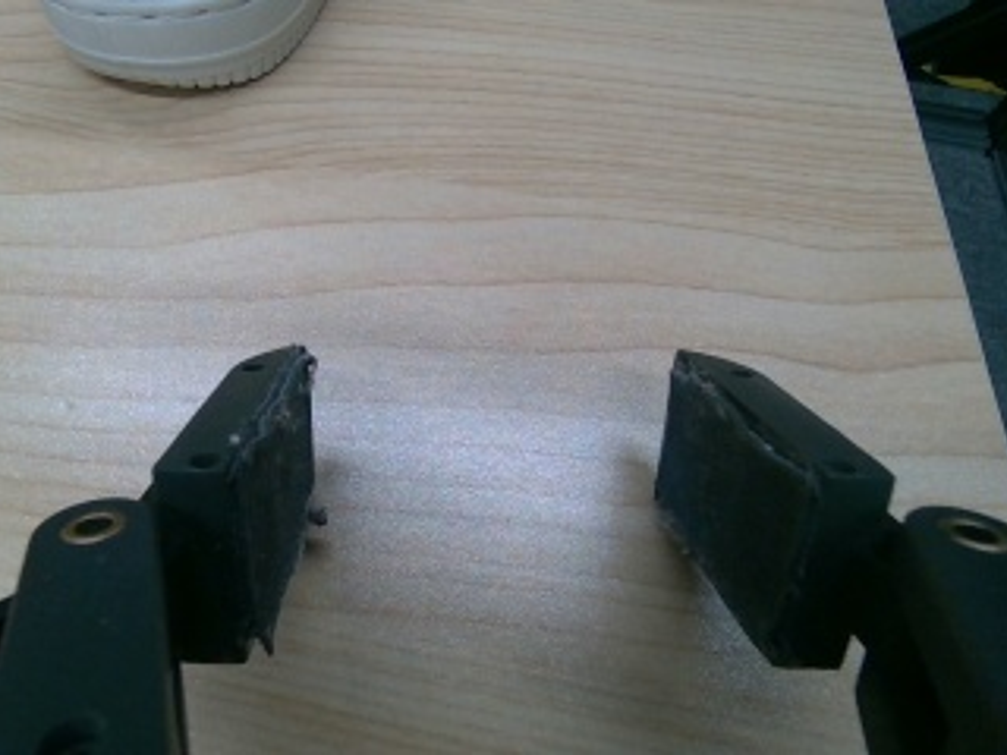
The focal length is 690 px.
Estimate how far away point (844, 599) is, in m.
0.07
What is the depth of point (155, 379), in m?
0.12
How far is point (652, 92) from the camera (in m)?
0.15
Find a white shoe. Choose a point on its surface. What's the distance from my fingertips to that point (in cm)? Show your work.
Where the fingertips would meet: at (487, 416), depth ≈ 11.2 cm
White shoe: at (171, 42), depth ≈ 13.8 cm
Forward = object depth − fingertip depth = 13.8 − 11.2 = 2.6 cm
Right of the fingertips ≈ -6.2 cm
Down from the fingertips ≈ -7.5 cm
Total distance = √(forward² + right² + down²) = √(2.6² + (-6.2)² + (-7.5)²) = 10.1 cm
